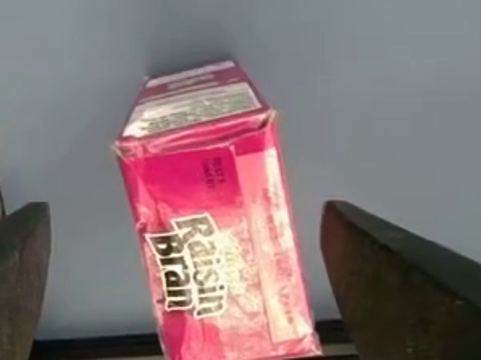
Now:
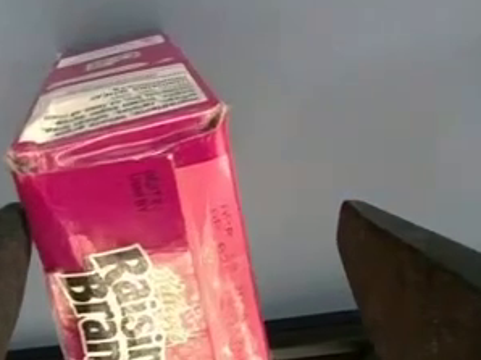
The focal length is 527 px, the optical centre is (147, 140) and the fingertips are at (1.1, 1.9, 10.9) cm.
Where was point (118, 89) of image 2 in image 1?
[196, 101]
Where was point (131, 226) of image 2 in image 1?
[202, 199]
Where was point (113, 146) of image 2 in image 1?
[191, 139]
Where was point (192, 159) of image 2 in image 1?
[248, 150]
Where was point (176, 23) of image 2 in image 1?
[244, 52]
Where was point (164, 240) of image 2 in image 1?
[226, 210]
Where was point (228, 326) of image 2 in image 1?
[276, 283]
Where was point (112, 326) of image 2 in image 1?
[186, 276]
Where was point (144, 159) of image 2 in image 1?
[213, 149]
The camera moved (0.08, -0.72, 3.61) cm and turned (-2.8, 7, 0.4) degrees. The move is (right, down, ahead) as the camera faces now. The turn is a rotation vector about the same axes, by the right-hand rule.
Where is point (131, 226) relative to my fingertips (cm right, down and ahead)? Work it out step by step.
Same point in image 1: (202, 199)
Lens distortion: small
Without the rotation = (202, 199) rotated by (2.8, -7, -0.4) degrees = (138, 173)
Parallax in y = 173 - 226 = -53 px
Pixels from centre = 173 - 140 = 33 px
Depth = (focal length * move down - pixels from centre * move ahead) / parallax = (527 * (-0.72) - 33 * 3.61) / (-53) = (-379.44 - 119.13) / (-53) = -498.57 / (-53) = 9.4 cm
Right of the camera = (x - centre x) * depth / focal length = (131 - 147) * 9.4 / 527 = -0.3 cm
Down from the camera = (y - centre y) * depth / focal length = (226 - 140) * 9.4 / 527 = 1.5 cm
Offset = (right, down, depth) - fingertips = (-0.3, 1.5, 9.4) - (1.1, 1.9, 10.9) = (-1.4, -0.4, -1.5) cm
Between the fingers? yes
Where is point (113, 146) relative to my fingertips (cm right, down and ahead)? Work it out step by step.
Same point in image 1: (191, 139)
Lens distortion: small
Without the rotation = (191, 139) rotated by (2.8, -7, -0.4) degrees = (126, 113)
Parallax in y = 113 - 146 = -33 px
Pixels from centre = 113 - 140 = -27 px
Depth = (focal length * move down - pixels from centre * move ahead) / parallax = (527 * (-0.72) - (-27) * 3.61) / (-33) = (-379.44 - (-97.47)) / (-33) = -281.97 / (-33) = 8.5 cm
Right of the camera = (x - centre x) * depth / focal length = (113 - 147) * 8.5 / 527 = -0.5 cm
Down from the camera = (y - centre y) * depth / focal length = (146 - 140) * 8.5 / 527 = 0.1 cm
Offset = (right, down, depth) - fingertips = (-0.5, 0.1, 8.5) - (1.1, 1.9, 10.9) = (-1.6, -1.8, -2.4) cm
Between the fingers? no
